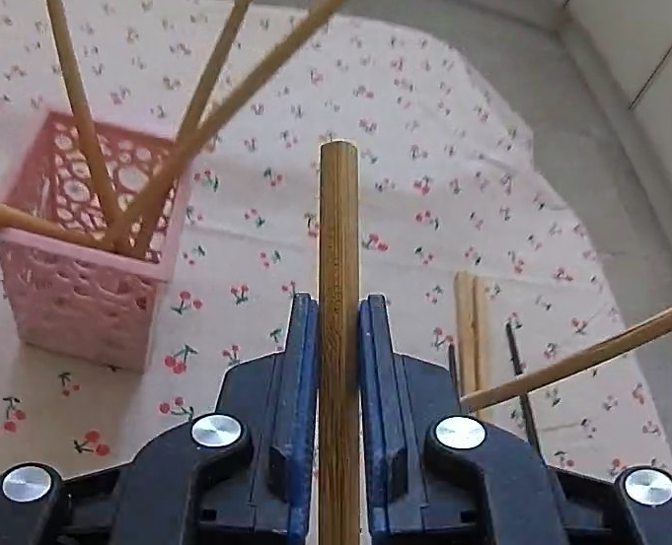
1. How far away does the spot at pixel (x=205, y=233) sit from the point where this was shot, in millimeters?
361
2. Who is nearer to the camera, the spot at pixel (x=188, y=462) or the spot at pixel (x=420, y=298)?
spot at pixel (x=188, y=462)
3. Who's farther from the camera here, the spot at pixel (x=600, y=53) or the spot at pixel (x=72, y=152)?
spot at pixel (x=600, y=53)
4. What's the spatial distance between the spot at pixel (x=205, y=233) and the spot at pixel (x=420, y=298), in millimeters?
140
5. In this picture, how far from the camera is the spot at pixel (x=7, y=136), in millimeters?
347
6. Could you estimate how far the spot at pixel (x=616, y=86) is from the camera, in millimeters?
1089
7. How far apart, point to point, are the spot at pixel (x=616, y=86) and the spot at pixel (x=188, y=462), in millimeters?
1231
